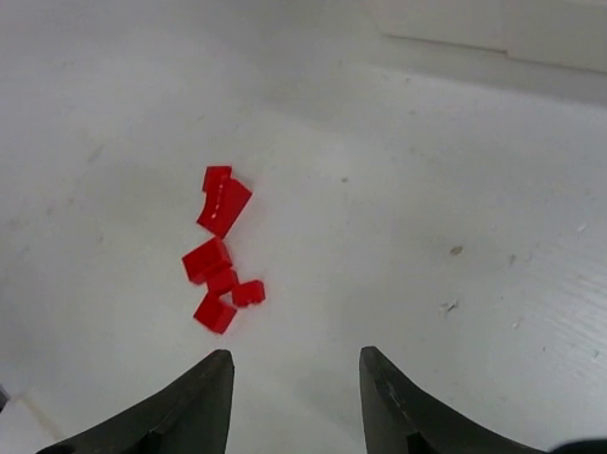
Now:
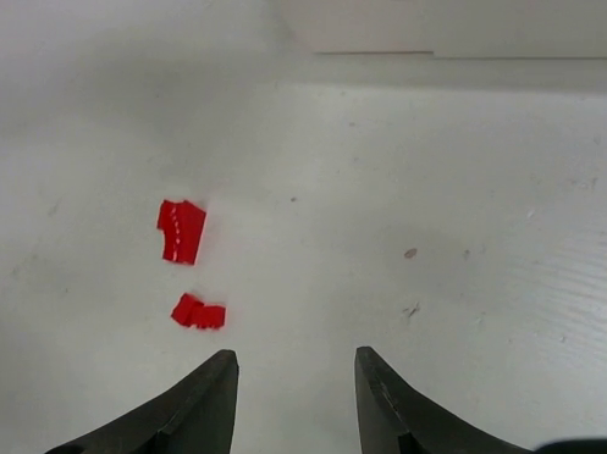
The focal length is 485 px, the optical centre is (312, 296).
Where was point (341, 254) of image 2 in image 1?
[386, 241]
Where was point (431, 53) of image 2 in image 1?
[503, 52]
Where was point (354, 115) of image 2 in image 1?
[416, 104]
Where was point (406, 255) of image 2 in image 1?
[451, 252]
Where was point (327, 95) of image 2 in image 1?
[391, 80]
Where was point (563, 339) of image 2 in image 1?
[596, 355]
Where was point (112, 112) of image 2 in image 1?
[165, 65]
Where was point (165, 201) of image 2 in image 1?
[209, 167]
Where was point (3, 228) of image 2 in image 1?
[39, 167]
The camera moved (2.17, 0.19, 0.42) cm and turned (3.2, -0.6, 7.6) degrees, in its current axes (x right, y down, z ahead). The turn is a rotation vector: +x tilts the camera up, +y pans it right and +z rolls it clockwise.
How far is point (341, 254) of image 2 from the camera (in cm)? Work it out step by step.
Same point in image 1: (386, 241)
Lens distortion: small
Corrected for the turn = (386, 241) rotated by (-3.2, 0.6, -7.6) degrees = (385, 259)
Shift in x = 385 - 341 = 44 px
Pixels from centre = 385 - 312 = 73 px
Depth = (focal length * move right - pixels from centre * move ahead) / shift = (485 * 2.17 - 73 * 0.42) / 44 = (1052.45 - 30.66) / 44 = 1021.79 / 44 = 23.2 cm
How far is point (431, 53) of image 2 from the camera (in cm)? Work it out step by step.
Same point in image 1: (503, 52)
Lens distortion: small
Corrected for the turn = (503, 52) rotated by (-3.2, 0.6, -7.6) degrees = (472, 62)
Shift in x = 472 - 431 = 41 px
Pixels from centre = 472 - 312 = 160 px
Depth = (focal length * move right - pixels from centre * move ahead) / shift = (485 * 2.17 - 160 * 0.42) / 41 = (1052.45 - 67.2) / 41 = 985.25 / 41 = 24.0 cm
